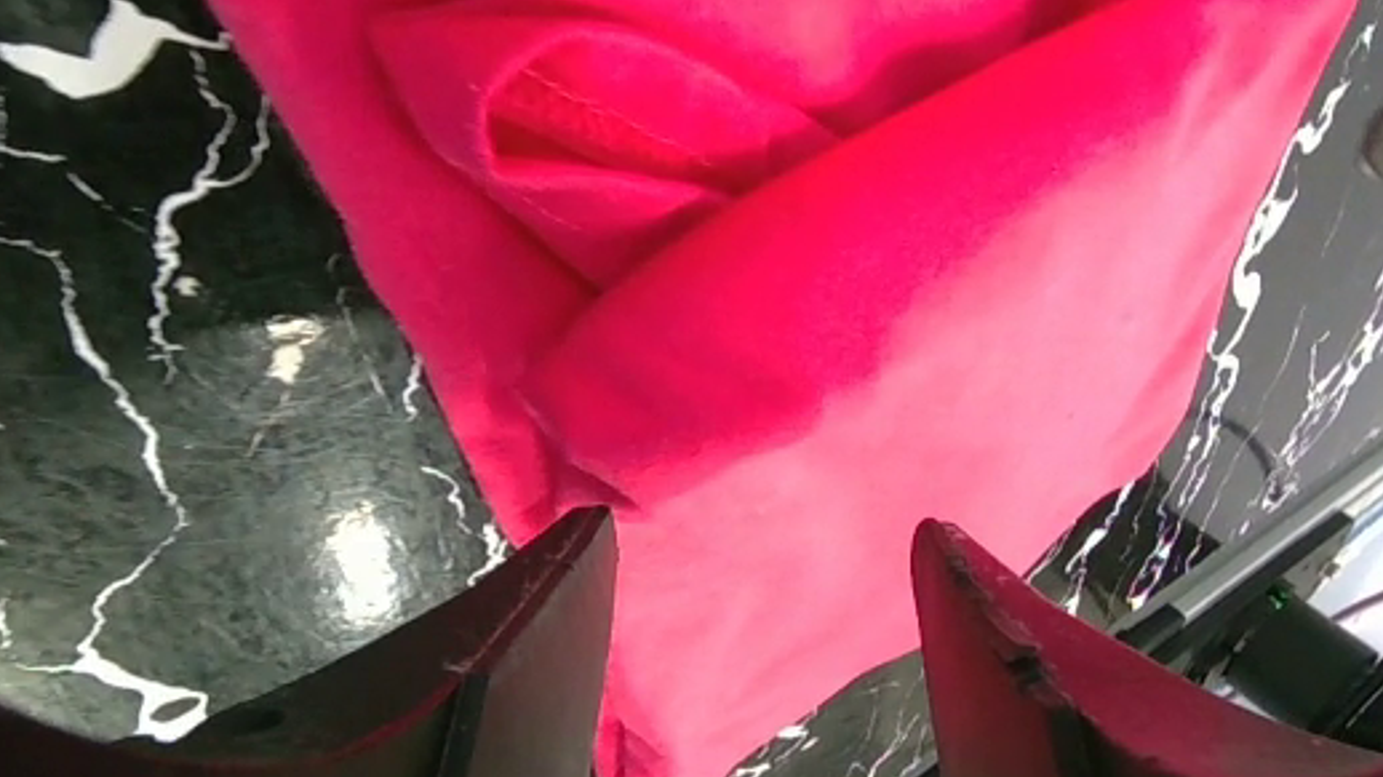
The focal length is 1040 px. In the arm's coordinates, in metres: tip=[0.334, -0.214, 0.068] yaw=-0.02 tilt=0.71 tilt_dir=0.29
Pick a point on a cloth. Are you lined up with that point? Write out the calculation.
Cloth: at (788, 126)
Going straight down, the gripper lands at: (712, 492)
Gap right in the image: about 0.034 m
Gap up in the image: about 0.041 m
Image right, in the arm's axes = (cos(yaw), sin(yaw)) = (cos(-0.02), sin(-0.02)) = (1.000, -0.020)
Image up, in the arm's axes = (-sin(yaw), cos(yaw)) = (0.020, 1.000)
Move = gap right * image right + gap up * image up = 0.034 * (1.000, -0.020) + 0.041 * (0.020, 1.000) = (0.035, 0.040) m
New position = tip + move = (0.334, -0.214) + (0.035, 0.040) = (0.369, -0.174) m
Distance to move = sqrt(0.035^2 + 0.040^2) = 0.053 m
Lined up (within 0.02 m)? 0.053 >= 0.02, so no
